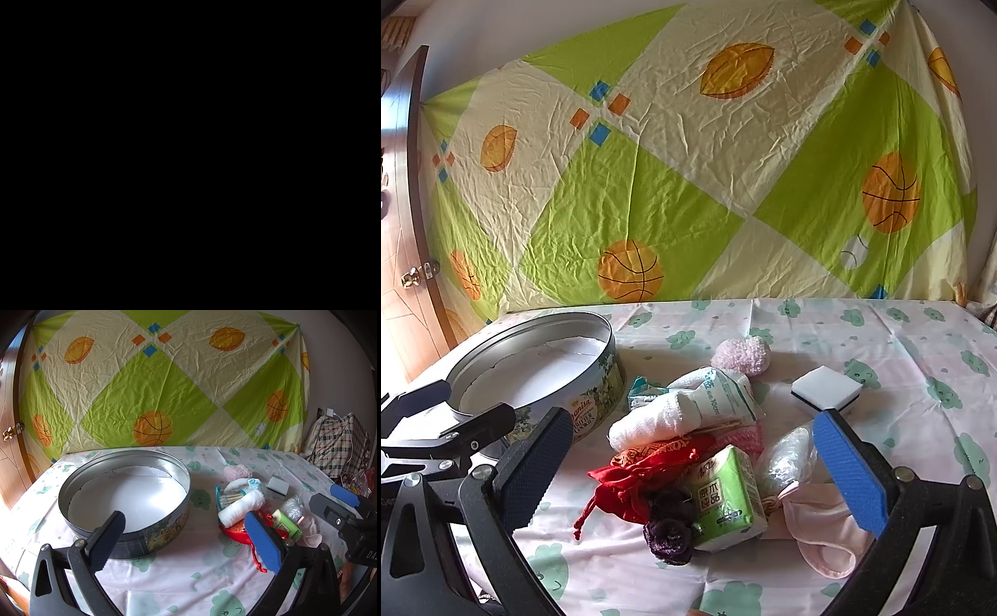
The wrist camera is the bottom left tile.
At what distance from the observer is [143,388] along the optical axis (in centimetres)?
41.8

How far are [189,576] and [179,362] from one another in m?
0.561

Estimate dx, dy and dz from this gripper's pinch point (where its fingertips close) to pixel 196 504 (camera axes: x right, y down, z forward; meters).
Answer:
(0.024, 0.036, 0.161)

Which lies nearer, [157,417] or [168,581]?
[168,581]

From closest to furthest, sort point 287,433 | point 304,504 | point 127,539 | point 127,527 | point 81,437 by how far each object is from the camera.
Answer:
1. point 127,539
2. point 127,527
3. point 304,504
4. point 81,437
5. point 287,433

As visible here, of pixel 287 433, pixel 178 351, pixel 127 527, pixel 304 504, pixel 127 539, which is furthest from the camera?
pixel 287 433

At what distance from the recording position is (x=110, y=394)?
1.336ft

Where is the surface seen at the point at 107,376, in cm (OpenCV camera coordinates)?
(-27.0, -33.2, 37.0)

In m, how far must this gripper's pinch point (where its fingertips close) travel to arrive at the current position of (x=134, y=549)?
0.104

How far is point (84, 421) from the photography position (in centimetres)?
43.8

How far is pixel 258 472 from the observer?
0.421 meters

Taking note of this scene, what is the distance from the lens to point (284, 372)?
417mm

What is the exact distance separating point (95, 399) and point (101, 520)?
0.430 metres

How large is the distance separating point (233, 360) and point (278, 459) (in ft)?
1.463

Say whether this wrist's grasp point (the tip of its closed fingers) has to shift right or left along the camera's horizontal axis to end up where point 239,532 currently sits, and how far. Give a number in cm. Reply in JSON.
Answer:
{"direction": "right", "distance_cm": 8.0}

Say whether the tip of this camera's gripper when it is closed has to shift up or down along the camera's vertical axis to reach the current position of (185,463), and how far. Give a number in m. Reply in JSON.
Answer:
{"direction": "up", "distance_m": 0.060}

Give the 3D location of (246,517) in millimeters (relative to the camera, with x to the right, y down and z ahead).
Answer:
(51, 38, 106)

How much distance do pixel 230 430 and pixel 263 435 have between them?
0.569 feet

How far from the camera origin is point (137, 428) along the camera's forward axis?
1.630 feet

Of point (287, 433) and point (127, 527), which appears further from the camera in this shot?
point (287, 433)

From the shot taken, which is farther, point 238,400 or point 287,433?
point 287,433

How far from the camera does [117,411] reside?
17.61 inches

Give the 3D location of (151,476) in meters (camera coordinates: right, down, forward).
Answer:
(-0.083, 0.015, 0.361)

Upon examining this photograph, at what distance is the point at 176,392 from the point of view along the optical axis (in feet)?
1.450

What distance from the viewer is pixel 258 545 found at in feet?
0.263

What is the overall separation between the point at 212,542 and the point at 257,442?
54.2cm

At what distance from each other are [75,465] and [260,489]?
57.9cm
